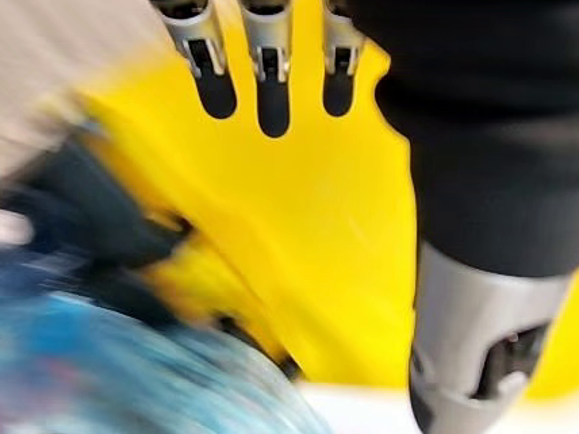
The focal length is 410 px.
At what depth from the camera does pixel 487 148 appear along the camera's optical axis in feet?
0.18

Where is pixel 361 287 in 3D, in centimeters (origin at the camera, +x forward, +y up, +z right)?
(34.5, -5.9, 6.3)

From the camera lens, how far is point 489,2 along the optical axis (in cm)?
4.6

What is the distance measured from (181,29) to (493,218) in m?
0.10

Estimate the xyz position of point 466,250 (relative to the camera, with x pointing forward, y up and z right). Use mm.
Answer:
(71, -6, 32)

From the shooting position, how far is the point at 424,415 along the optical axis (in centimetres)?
12.1

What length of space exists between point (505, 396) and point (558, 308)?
2.9 cm

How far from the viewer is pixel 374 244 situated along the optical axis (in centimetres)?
32.7

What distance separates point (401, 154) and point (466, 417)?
0.684 feet

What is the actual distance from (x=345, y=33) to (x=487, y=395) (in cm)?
11.8

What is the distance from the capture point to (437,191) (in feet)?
0.22

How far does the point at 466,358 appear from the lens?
0.281 ft

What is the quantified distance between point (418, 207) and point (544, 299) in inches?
1.09

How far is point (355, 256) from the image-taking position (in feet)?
1.09

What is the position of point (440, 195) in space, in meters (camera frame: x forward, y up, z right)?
(0.068, 0.004, 0.026)

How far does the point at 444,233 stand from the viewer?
0.07 meters

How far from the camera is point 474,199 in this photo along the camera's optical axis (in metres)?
0.06
